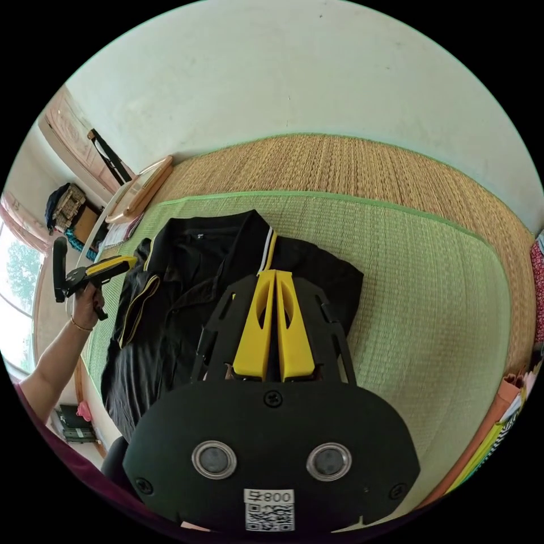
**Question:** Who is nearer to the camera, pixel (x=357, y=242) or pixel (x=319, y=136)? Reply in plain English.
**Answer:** Pixel (x=357, y=242), by the look of it.

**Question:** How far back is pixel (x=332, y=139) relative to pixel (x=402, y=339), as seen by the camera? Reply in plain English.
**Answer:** Estimated 0.180 m.

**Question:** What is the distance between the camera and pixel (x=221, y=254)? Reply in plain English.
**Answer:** That's 0.276 m.

